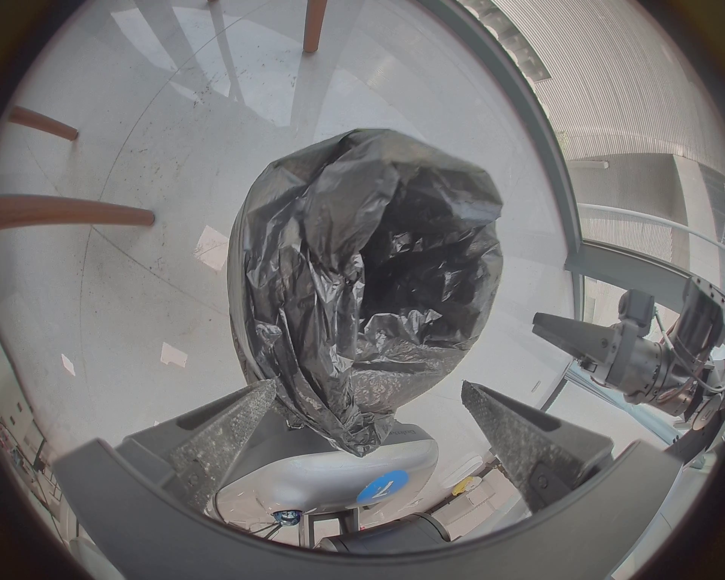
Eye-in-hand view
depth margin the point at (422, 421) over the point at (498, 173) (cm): 24.3
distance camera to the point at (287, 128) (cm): 24.3
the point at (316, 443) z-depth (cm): 25.7
